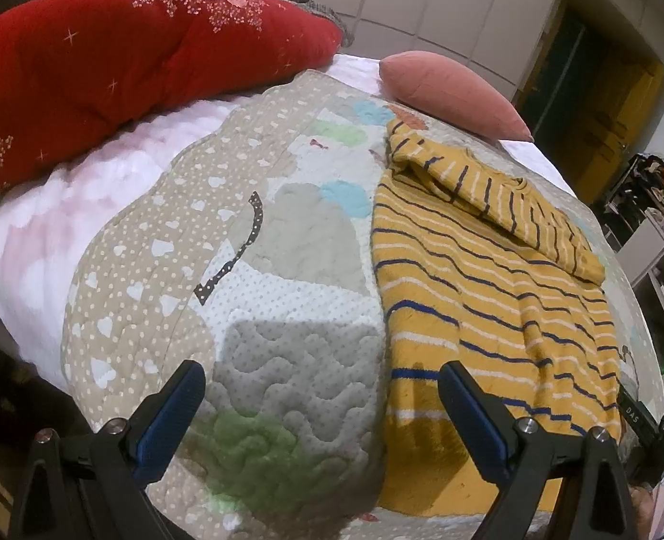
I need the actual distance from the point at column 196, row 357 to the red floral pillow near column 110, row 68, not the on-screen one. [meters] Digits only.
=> 0.335
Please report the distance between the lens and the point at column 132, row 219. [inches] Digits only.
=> 7.5
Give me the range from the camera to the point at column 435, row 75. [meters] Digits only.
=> 0.542
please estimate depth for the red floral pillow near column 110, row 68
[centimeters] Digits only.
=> 20.1
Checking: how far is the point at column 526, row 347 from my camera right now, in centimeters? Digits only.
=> 19.9
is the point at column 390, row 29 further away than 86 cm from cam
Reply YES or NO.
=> YES
